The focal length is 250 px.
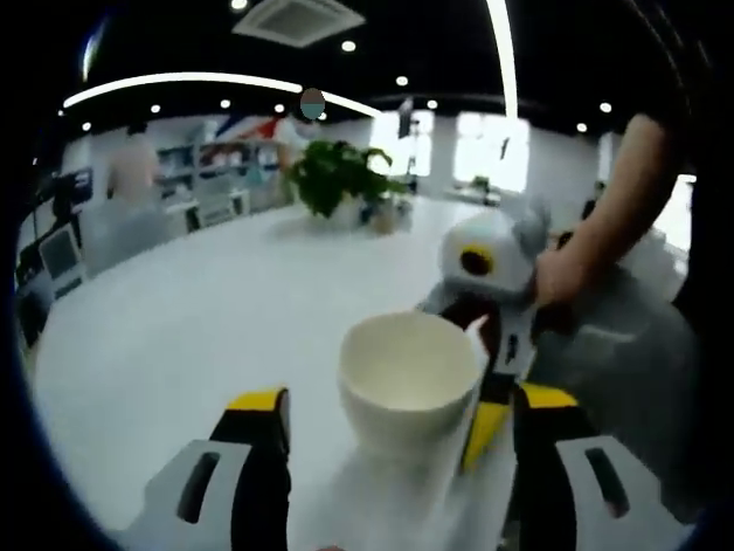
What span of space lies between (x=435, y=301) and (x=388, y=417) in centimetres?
13.9

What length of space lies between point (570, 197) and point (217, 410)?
18.489 feet

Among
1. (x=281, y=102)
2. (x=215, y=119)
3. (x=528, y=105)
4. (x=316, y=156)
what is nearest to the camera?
(x=316, y=156)

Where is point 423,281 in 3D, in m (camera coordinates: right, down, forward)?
(0.108, 0.011, 0.465)

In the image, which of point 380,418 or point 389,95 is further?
point 389,95

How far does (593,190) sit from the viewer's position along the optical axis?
10.544ft

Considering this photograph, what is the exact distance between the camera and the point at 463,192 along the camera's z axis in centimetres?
320.7

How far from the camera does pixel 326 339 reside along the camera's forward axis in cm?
30.6

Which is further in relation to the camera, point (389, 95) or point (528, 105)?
point (389, 95)

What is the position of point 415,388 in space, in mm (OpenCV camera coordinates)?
(23, 56, 112)

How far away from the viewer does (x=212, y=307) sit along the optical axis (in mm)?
366

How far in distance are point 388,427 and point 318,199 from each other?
0.720m

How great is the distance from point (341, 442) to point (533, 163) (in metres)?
5.467

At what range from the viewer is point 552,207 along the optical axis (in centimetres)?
385.1

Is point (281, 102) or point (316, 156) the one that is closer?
point (316, 156)

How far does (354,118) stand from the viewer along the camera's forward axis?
215.60 inches

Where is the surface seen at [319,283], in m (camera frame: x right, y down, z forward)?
(-0.087, 0.015, 0.451)

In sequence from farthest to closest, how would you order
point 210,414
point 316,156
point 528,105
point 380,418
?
point 528,105
point 316,156
point 210,414
point 380,418

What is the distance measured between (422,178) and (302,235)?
198.11 inches

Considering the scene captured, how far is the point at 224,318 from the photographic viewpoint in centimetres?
33.7

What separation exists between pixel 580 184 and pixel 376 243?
5.249 meters

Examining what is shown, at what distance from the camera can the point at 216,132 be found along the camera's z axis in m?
3.896

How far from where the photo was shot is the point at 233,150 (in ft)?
13.552
